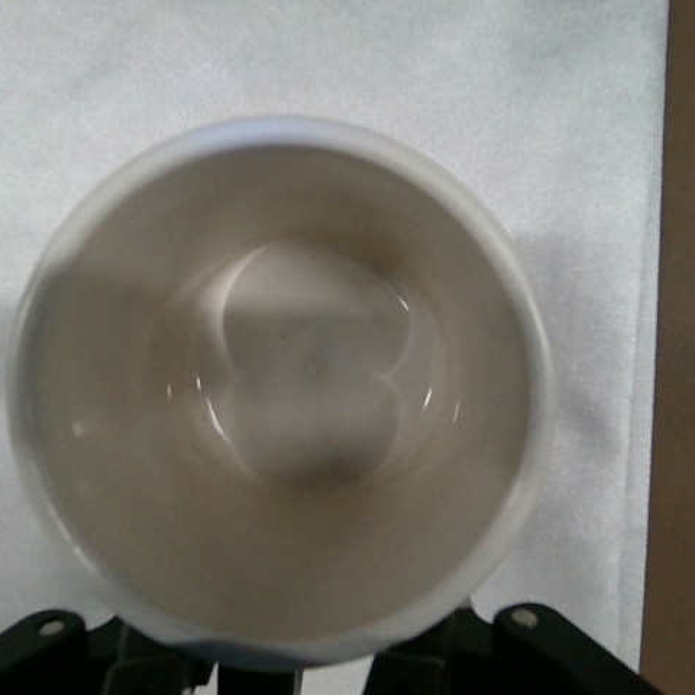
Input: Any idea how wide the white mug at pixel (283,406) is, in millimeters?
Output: Around 96 mm.
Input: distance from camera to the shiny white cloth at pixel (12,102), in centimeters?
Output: Around 18.1 cm.
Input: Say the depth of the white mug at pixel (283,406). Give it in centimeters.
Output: Around 17.4 cm.
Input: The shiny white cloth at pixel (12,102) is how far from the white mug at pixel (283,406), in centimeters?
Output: Around 13.3 cm.
